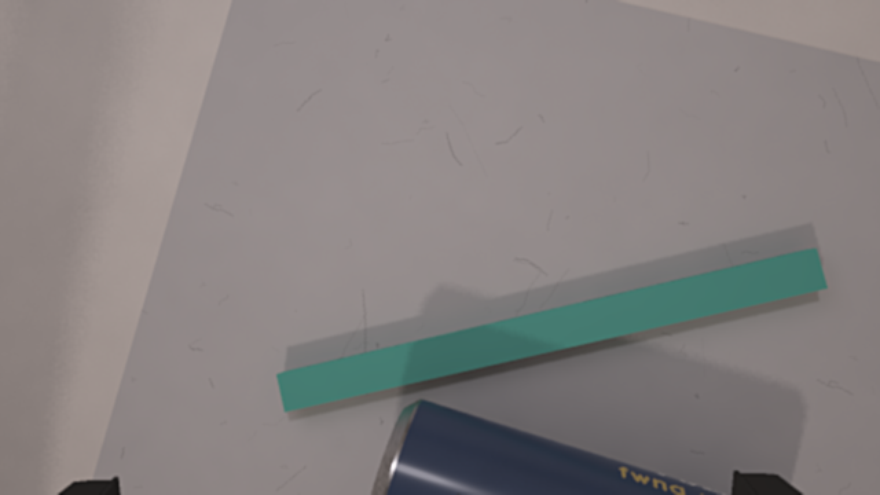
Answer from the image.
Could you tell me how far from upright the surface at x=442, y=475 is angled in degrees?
64 deg
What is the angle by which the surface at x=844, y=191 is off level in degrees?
0 deg
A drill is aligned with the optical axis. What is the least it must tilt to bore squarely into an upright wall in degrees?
83 deg
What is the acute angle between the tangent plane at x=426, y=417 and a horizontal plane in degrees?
66 deg
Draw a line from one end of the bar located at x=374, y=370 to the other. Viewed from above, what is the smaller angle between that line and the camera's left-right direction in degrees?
13 deg
